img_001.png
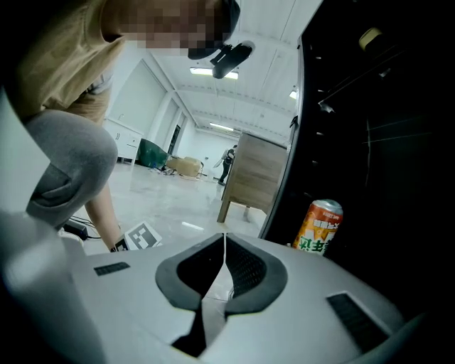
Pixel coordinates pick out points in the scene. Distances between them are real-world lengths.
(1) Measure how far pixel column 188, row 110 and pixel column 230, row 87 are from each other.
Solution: 8.4 feet
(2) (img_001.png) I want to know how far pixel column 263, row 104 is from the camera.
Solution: 10.3 feet
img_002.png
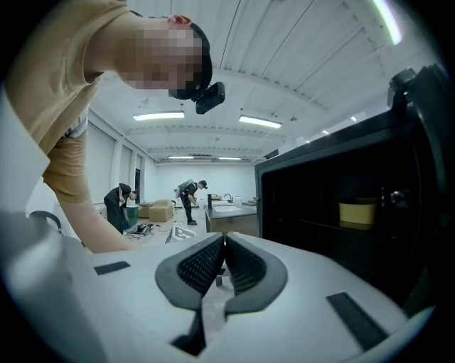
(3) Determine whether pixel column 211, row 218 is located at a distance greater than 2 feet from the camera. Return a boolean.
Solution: True
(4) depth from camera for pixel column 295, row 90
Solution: 5.3 feet
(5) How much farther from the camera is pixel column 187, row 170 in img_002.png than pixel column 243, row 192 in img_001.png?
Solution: 14.2 feet
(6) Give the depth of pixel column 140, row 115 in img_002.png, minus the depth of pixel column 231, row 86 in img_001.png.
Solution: -3.4 feet
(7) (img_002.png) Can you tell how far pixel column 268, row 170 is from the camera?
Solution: 0.9 feet
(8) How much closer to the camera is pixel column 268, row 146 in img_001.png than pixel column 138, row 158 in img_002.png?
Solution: 10.3 feet
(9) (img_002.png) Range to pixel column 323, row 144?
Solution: 0.4 feet
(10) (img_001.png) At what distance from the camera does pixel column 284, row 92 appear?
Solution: 7.4 feet
